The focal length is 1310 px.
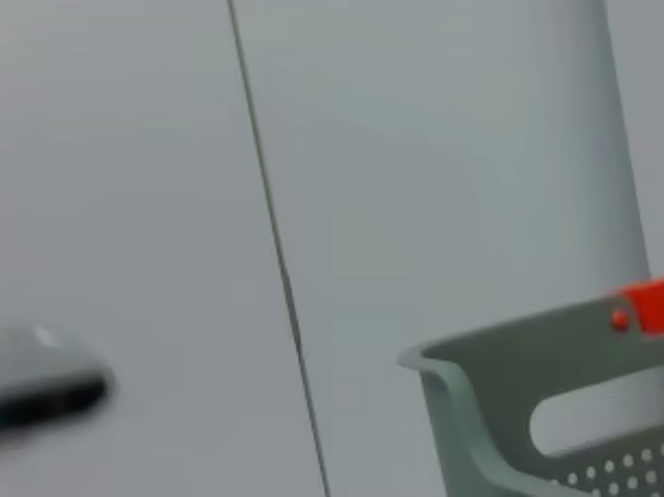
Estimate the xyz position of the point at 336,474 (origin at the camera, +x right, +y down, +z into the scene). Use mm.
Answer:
(3, 152, 878)

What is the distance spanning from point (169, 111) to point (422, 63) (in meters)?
0.178

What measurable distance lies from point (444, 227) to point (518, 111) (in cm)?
9.8

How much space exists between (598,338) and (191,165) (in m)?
0.335

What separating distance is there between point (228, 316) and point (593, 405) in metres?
0.281

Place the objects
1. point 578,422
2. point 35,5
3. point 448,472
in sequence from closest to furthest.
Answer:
point 448,472 < point 35,5 < point 578,422

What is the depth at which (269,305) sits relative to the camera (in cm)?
85.5

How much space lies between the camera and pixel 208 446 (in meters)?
0.846

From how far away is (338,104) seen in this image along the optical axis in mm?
864

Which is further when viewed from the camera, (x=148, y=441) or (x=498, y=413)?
(x=148, y=441)

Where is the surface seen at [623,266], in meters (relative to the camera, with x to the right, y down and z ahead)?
(0.212, 0.013, 0.947)

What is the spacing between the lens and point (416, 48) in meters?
0.881

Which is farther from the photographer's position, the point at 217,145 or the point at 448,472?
the point at 217,145

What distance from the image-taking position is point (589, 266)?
938 mm

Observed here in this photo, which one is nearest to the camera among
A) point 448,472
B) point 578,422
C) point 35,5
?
point 448,472

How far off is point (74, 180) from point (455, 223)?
26.2 centimetres

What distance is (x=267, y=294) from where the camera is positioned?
0.854m

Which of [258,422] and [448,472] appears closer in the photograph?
[448,472]

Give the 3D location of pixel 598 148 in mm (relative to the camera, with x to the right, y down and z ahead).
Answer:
(190, -72, 934)

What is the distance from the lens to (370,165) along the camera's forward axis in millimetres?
875

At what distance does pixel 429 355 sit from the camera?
0.539 meters

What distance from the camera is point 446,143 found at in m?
0.893

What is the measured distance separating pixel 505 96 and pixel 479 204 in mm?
77
